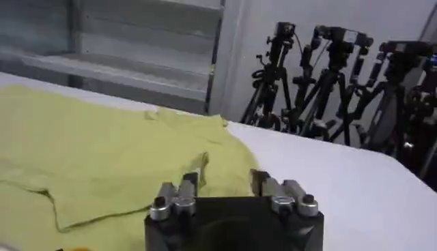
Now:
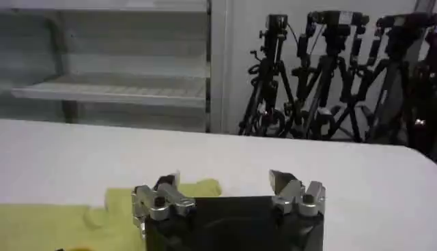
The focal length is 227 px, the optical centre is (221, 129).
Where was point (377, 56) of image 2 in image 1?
[376, 78]
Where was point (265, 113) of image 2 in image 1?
[262, 116]
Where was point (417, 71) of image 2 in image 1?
[411, 96]
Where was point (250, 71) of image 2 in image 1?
[253, 76]
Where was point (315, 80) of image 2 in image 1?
[314, 92]
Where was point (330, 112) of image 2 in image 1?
[325, 126]
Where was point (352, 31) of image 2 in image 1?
[355, 51]
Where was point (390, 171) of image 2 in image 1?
[365, 170]
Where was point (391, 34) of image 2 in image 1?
[392, 58]
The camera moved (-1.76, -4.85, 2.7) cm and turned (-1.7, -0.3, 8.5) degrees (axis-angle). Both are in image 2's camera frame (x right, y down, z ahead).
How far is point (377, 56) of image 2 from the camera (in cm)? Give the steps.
Match in image 1: (376, 78)
Lens distortion: small
Without the rotation = (376, 78) rotated by (1.7, 0.3, -8.5) degrees = (369, 48)
Disparity in x = 369 − 377 = -8 px, too small to triangulate
Depth by eye ≈ 110.0 cm
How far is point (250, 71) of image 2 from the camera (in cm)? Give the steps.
Match in image 1: (253, 76)
Lens distortion: small
Without the rotation = (253, 76) rotated by (1.7, 0.3, -8.5) degrees = (246, 65)
Disparity in y = 65 − 71 = -6 px, too small to triangulate
Depth by eye ≈ 117.1 cm
